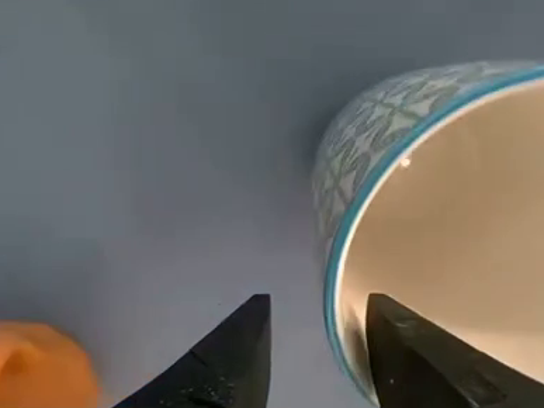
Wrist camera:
Shift needed to aim at the teal-patterned mug at (513,231), excluding any forward motion (inches)?
Answer:
right 2.2, then up 0.5
How much more must the gripper move forward for its fingers to be level with the teal-patterned mug at (513,231) (inches)?
Answer:
1.3
